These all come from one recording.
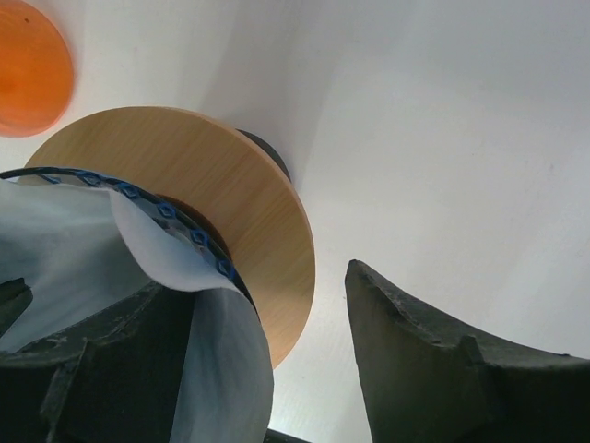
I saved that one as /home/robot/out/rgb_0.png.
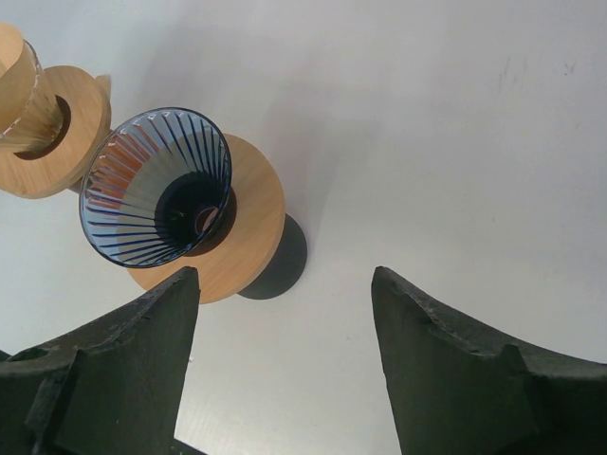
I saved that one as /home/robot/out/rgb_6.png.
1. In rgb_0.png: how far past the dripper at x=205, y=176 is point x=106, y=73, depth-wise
Depth difference is 125 mm.
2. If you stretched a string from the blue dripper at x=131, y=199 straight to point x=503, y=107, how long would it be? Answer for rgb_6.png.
roughly 343 mm
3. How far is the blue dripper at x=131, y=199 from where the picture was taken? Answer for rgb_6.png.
I'd estimate 260 mm.
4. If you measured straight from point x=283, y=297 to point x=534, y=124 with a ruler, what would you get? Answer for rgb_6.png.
Approximately 284 mm.
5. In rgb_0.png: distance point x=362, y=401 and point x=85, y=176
approx 293 mm
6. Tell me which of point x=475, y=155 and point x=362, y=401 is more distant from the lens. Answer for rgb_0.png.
Farther: point x=362, y=401
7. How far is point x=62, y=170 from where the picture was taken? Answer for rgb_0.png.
Maybe 114 mm.
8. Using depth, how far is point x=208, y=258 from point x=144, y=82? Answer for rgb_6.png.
I'd say 347 mm.
